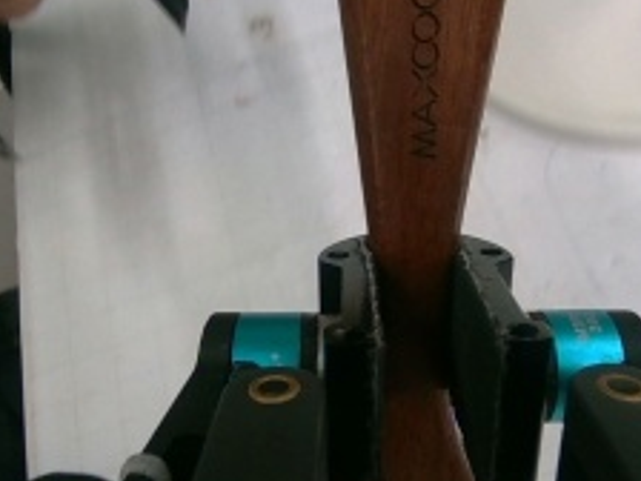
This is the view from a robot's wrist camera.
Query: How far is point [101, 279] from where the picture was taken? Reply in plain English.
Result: Estimated at 32.9 centimeters.
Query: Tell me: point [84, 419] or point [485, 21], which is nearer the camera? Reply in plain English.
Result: Point [485, 21] sits closer.
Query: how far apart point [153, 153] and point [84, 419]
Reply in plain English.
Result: 14.9 centimeters or so.
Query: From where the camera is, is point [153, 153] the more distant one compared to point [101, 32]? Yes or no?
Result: No.
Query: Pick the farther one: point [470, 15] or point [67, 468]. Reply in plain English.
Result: I think point [67, 468].
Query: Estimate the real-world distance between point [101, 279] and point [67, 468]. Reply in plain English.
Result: My estimate is 9.5 centimeters.
